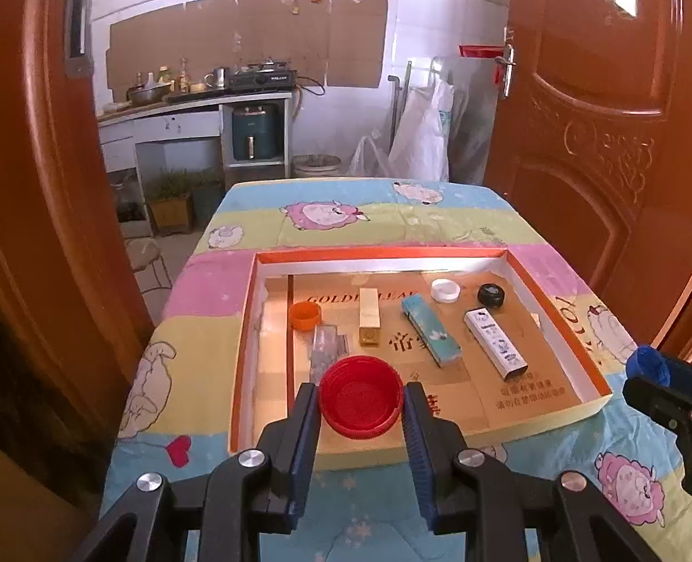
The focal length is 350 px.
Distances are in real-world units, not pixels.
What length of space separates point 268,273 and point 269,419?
17.8cm

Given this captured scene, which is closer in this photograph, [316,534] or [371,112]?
[316,534]

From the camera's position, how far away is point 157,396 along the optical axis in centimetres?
23.9

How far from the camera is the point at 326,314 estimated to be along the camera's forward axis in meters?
0.330

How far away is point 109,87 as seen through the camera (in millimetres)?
1619

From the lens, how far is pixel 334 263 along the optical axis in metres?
0.376

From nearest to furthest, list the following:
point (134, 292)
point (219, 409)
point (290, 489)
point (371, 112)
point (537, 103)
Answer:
point (290, 489), point (219, 409), point (134, 292), point (537, 103), point (371, 112)

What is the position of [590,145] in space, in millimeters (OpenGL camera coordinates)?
(558, 327, -606)

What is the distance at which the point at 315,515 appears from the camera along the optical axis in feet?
0.584

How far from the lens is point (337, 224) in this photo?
1.617 feet

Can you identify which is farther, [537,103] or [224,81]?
[224,81]

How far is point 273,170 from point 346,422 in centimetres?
178.7

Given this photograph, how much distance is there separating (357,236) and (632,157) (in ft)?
1.951

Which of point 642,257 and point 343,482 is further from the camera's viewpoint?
point 642,257

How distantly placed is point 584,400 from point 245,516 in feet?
0.999

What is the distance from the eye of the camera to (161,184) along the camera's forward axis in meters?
1.781

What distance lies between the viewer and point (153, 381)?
0.818ft

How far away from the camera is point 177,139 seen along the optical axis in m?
1.691

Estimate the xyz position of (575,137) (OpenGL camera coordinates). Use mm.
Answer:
(550, 363, -650)

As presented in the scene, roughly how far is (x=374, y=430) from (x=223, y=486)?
5.9 centimetres

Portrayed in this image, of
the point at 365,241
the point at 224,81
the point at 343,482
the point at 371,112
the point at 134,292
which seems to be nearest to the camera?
the point at 343,482

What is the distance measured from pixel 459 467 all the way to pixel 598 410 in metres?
0.251

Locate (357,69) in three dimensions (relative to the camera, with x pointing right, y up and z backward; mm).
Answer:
(56, 1296, -1814)
